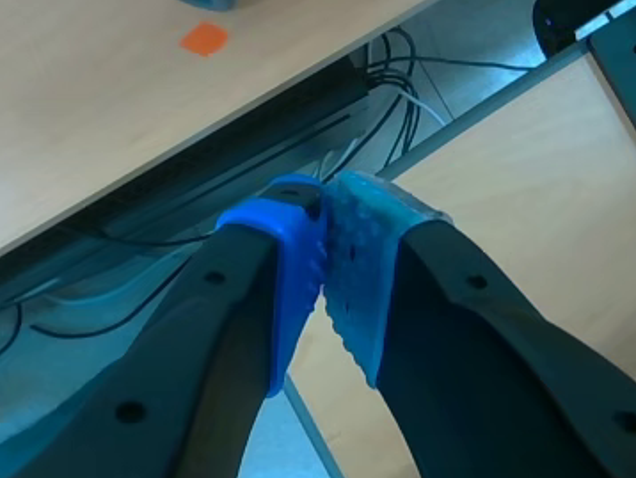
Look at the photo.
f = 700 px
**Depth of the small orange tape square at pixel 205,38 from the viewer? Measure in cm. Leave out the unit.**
42.0

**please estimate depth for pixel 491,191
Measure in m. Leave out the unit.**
0.404

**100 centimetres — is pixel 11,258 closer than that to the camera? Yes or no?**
Yes

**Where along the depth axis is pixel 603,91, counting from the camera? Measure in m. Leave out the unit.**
0.396

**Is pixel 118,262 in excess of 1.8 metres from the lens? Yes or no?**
No

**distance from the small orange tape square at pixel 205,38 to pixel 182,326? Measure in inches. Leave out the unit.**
14.4

